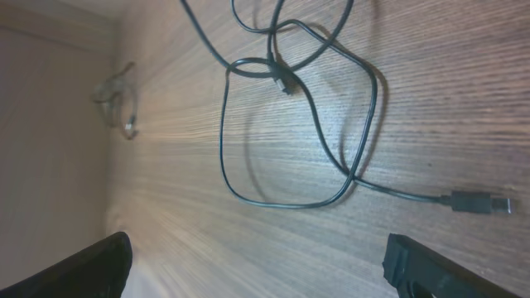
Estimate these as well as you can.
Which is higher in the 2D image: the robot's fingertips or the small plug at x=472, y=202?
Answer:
The small plug at x=472, y=202
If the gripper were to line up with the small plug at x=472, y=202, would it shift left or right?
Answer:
Right
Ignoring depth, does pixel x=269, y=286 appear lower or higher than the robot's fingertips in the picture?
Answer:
Lower
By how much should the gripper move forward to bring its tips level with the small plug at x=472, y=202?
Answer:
About 4.5cm
